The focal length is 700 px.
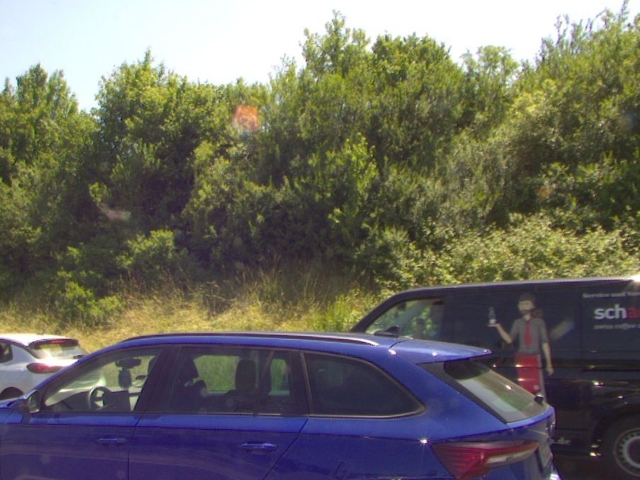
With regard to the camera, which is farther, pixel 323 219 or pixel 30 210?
pixel 30 210

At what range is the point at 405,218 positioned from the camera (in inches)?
868

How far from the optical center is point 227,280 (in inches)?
942

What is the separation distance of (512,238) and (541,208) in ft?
12.1

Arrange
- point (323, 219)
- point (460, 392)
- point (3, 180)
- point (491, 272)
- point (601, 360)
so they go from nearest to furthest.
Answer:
point (460, 392)
point (601, 360)
point (491, 272)
point (323, 219)
point (3, 180)

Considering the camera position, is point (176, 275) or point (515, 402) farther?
point (176, 275)

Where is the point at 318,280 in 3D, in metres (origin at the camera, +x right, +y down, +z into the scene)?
(-0.10, 1.22, 22.13)

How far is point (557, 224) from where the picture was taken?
20.7 metres

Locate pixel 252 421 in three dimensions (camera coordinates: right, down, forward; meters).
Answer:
(-0.36, 0.94, 3.69)

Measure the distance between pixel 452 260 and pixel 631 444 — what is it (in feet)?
43.7

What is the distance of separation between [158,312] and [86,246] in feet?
16.1

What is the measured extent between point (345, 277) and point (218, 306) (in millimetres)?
4075

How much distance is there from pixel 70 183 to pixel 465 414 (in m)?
29.0

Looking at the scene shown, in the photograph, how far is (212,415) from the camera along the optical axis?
12.6ft

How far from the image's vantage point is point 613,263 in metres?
17.9

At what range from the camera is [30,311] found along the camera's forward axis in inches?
978

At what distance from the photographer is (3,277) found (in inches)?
1014

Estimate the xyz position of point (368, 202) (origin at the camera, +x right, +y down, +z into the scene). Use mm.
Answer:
(1400, -1089, 22642)

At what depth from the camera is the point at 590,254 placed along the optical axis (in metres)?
18.4

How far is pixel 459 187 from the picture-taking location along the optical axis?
2277 cm

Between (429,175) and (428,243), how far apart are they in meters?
2.85

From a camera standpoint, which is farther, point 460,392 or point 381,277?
point 381,277

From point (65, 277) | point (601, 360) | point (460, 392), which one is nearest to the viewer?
point (460, 392)
